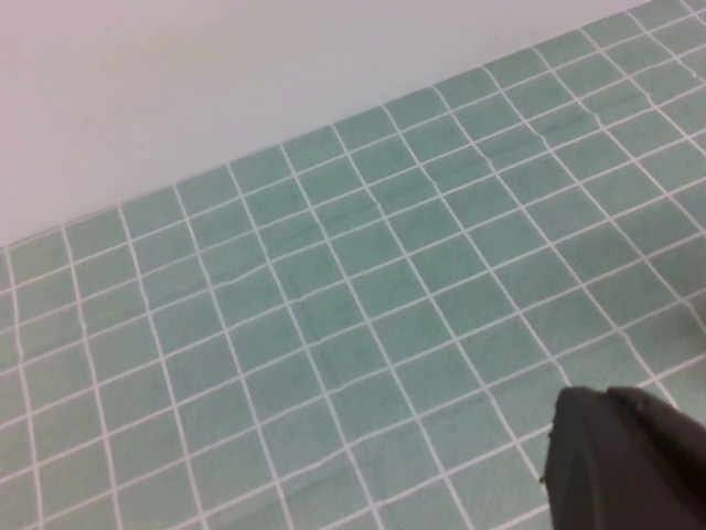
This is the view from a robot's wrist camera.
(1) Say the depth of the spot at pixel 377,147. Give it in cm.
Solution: Around 54.5 cm
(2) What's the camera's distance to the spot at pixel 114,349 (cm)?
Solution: Around 48.4 cm
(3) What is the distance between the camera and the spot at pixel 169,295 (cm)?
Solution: Around 50.0 cm
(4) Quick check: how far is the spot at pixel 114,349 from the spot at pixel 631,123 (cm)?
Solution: Around 41.1 cm
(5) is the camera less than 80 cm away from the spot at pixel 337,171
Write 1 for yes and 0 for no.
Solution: 1
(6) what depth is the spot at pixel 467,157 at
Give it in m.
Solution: Around 0.515 m
